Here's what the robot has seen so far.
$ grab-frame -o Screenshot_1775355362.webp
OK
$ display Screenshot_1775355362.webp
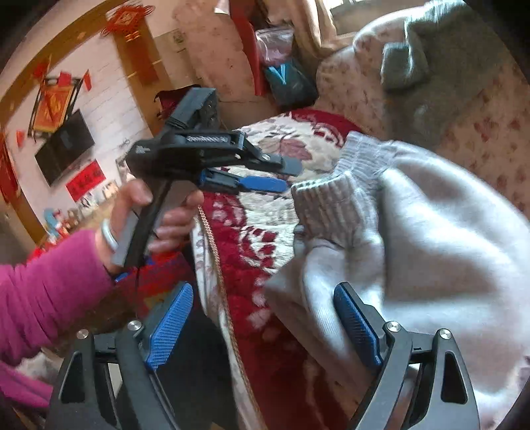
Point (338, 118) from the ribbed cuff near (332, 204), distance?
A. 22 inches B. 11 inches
A
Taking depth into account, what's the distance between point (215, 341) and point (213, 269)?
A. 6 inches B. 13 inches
A
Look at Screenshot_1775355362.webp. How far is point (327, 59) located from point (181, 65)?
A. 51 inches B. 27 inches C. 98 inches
A
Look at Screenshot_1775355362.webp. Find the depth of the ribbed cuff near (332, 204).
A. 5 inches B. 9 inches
A
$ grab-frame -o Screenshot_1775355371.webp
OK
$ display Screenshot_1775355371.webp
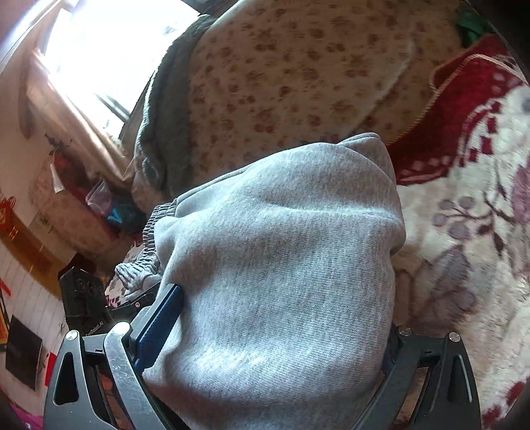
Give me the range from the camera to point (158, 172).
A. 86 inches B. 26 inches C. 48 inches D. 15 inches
B
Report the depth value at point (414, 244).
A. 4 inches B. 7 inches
B
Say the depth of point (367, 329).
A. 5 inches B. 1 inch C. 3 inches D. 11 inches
C
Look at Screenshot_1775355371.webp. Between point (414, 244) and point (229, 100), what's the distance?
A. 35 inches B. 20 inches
B
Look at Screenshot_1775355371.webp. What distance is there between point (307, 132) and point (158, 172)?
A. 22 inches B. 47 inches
A
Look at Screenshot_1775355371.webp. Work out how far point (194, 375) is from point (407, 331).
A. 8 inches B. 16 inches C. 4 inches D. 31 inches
C
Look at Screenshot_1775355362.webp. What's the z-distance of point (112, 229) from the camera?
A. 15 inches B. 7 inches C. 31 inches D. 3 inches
B
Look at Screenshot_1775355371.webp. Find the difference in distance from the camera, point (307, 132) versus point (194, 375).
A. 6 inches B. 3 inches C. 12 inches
C
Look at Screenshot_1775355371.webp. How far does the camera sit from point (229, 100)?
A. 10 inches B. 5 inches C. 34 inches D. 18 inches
D
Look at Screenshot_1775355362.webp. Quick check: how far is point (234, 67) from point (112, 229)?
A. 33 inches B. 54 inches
B
